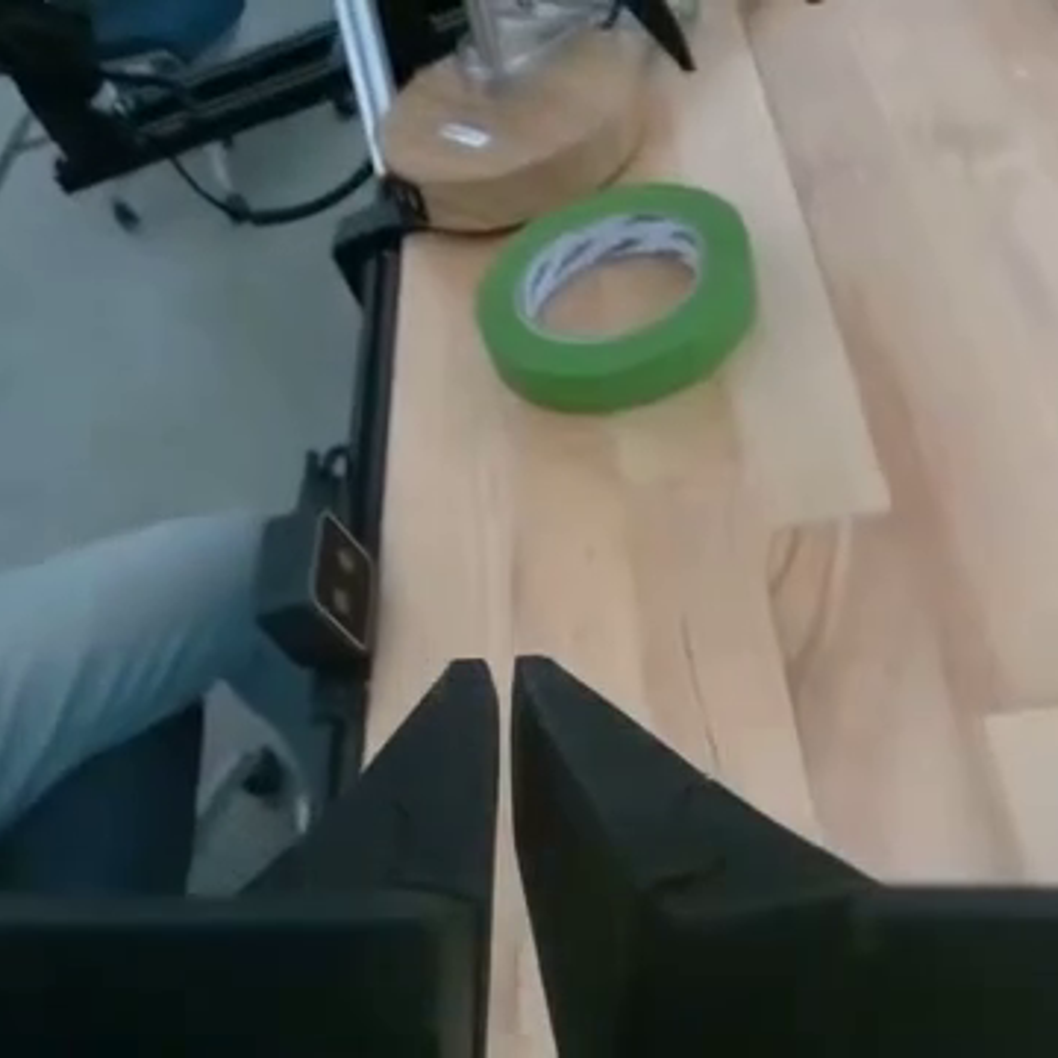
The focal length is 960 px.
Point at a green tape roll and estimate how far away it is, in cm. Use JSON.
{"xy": [574, 371], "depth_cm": 39.4}
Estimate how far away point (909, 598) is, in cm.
31.1
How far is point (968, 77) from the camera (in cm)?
43.9
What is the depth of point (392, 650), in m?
0.375
